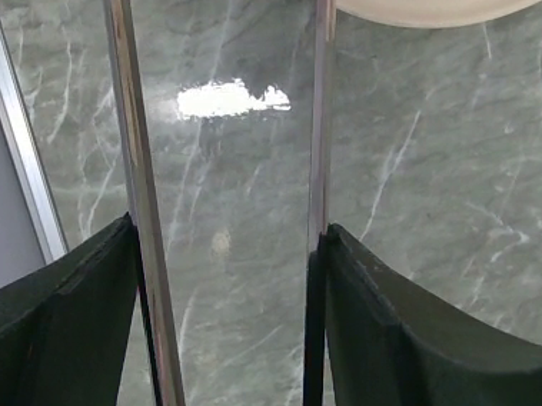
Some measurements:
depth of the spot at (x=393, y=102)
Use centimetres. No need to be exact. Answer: 29
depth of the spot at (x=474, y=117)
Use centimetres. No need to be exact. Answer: 29
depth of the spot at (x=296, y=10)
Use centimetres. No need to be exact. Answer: 26
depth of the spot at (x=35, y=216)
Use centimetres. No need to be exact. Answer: 32
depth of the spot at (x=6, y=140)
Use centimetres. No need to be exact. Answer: 30
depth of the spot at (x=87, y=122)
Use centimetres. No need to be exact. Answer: 29
